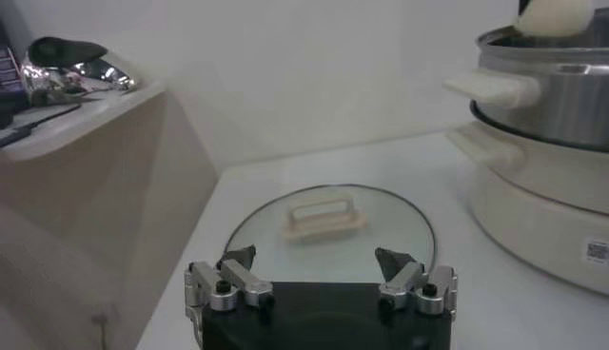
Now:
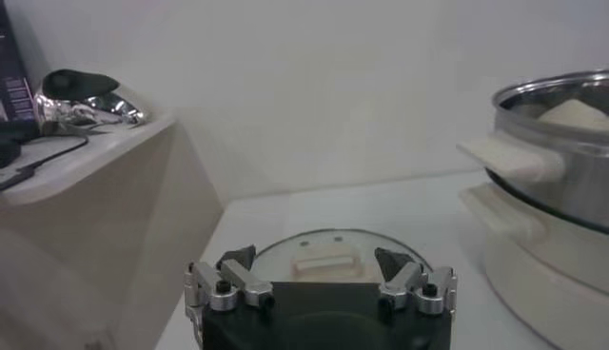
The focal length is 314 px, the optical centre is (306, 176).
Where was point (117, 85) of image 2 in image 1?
[105, 51]
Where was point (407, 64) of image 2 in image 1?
[395, 21]
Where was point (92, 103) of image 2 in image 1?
[81, 70]
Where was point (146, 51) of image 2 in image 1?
[131, 17]
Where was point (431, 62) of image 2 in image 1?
[419, 18]
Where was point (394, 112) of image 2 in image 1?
[383, 71]
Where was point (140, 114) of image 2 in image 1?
[131, 81]
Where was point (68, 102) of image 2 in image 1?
[55, 69]
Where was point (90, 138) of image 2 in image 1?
[82, 103]
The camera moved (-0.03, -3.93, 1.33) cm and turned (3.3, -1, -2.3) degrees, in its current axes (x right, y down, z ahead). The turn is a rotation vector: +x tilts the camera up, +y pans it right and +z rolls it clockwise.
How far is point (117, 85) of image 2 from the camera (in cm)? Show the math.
Same point in image 1: (105, 51)
Lens distortion: small
Without the rotation = (105, 51) rotated by (-3.3, 1, 2.3) degrees = (121, 65)
Parallax in y = 65 - 85 = -20 px
Pixels from centre = 65 - 176 = -111 px
Depth = (focal length * move down - pixels from centre * move ahead) / parallax = (314 * (-3.93) - (-111) * 1.33) / (-20) = (-1234.02 - (-147.63)) / (-20) = -1086.39 / (-20) = 54.3 cm
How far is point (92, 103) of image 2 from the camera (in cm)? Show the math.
Same point in image 1: (81, 70)
Lens distortion: small
Without the rotation = (81, 70) rotated by (-3.3, 1, 2.3) degrees = (97, 82)
Parallax in y = 82 - 103 = -21 px
Pixels from centre = 82 - 176 = -94 px
Depth = (focal length * move down - pixels from centre * move ahead) / parallax = (314 * (-3.93) - (-94) * 1.33) / (-21) = (-1234.02 - (-125.02)) / (-21) = -1109 / (-21) = 52.8 cm
